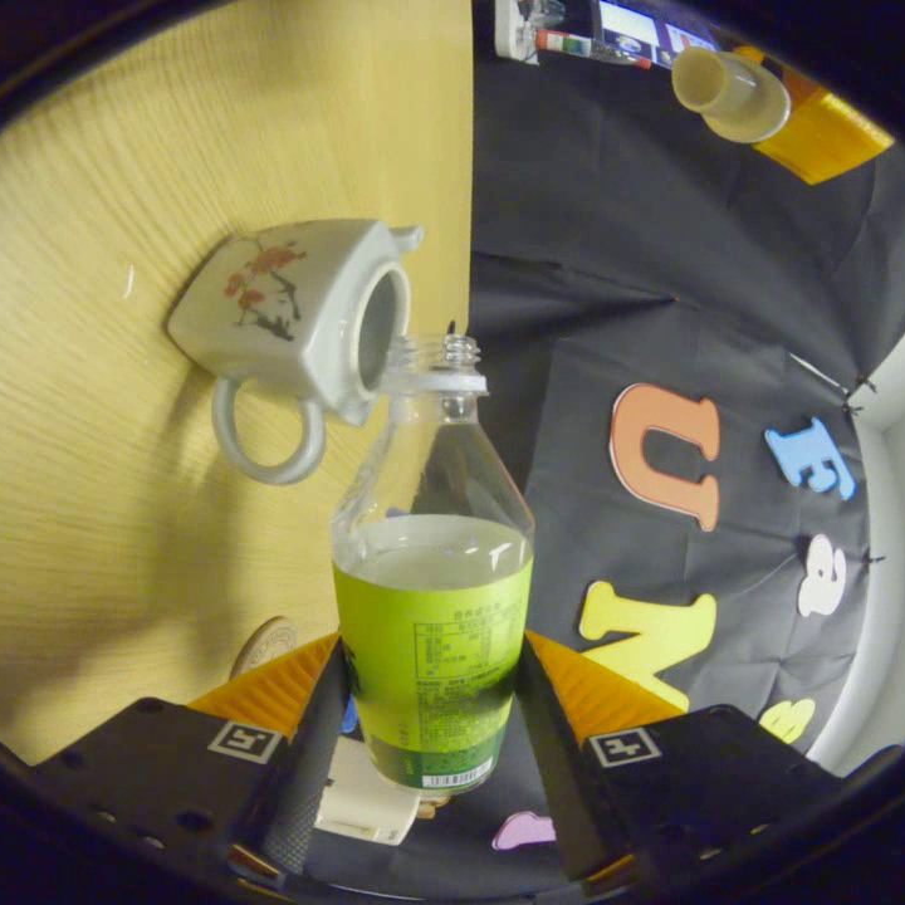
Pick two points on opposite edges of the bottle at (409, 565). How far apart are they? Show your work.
Actual size ≈ 5.3 cm
Opposite edges: (334, 570), (531, 559)
Size in the image = √((531 - 334)² + (570 - 559)²) = 197 px
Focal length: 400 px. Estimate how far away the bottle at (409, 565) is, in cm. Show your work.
Distance = focal length × actual size / size in the image = 400 × 5.3 / 197 = 10.8 cm
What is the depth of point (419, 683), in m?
0.10
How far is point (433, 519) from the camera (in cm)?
9.8
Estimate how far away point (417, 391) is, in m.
0.10
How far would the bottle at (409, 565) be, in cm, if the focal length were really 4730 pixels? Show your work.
Distance = focal length × actual size / size in the image = 4730 × 5.3 / 197 = 127.3 cm
